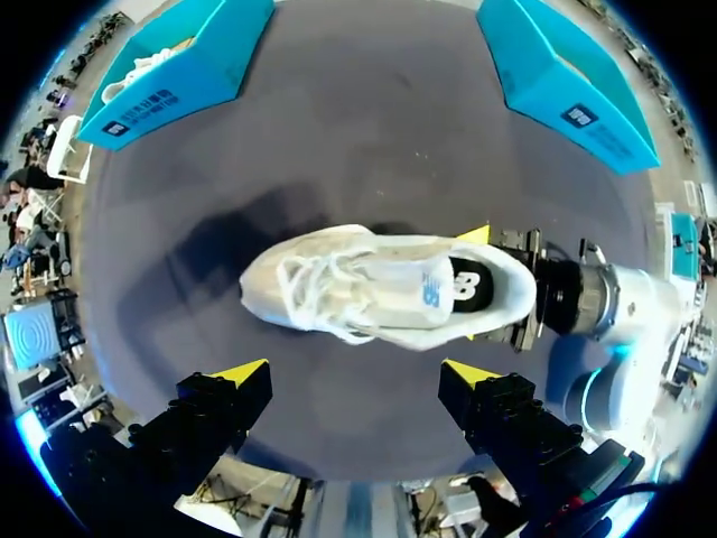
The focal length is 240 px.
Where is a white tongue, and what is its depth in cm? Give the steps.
Location: (409, 294)
Edges: (368, 295), (453, 291)
Apparent span = sqrt((453 - 368)^2 + (295 - 291)^2) = 85 px
Physical span: about 6.8 cm
Depth = focal length * physical span / apparent span = 240 * 6.8 / 85 = 19.2 cm
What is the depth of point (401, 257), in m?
0.18
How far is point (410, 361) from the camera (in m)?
0.28
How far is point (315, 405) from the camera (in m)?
0.29
